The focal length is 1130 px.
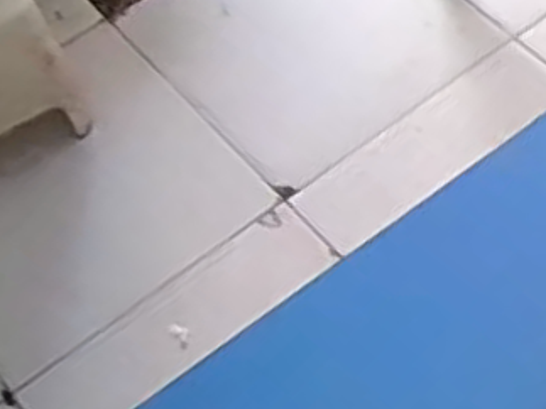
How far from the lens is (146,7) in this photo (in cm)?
167.5

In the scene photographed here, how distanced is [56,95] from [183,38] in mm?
262

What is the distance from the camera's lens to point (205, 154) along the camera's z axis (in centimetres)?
151.4

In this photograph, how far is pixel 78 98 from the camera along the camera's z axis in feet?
4.889

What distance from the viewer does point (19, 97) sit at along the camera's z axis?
4.740 ft

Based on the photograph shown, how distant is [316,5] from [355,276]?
3.874 ft

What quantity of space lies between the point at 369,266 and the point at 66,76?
99.7cm

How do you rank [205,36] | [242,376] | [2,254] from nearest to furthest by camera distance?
[242,376]
[2,254]
[205,36]

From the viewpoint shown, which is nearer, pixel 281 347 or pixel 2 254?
pixel 281 347

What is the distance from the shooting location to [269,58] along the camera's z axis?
167.5cm

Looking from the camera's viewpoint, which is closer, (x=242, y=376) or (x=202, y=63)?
(x=242, y=376)

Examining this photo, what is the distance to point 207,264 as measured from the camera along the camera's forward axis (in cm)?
144.0

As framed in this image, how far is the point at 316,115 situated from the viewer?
1703mm

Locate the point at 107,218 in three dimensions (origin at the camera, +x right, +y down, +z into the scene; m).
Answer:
(-0.216, 0.019, 1.477)

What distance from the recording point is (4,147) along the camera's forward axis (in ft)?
4.824

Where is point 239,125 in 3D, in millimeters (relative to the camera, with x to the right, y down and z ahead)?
(-51, -118, 1699)

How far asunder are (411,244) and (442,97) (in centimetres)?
98.0

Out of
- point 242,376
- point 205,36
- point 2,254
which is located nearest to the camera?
point 242,376

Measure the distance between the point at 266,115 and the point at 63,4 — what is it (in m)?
0.338

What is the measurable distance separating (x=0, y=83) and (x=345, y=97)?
1.728ft

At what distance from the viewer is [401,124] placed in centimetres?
148.8

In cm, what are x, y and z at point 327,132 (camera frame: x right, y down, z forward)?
(8.1, -10.8, 170.7)

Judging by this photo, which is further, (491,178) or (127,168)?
(127,168)
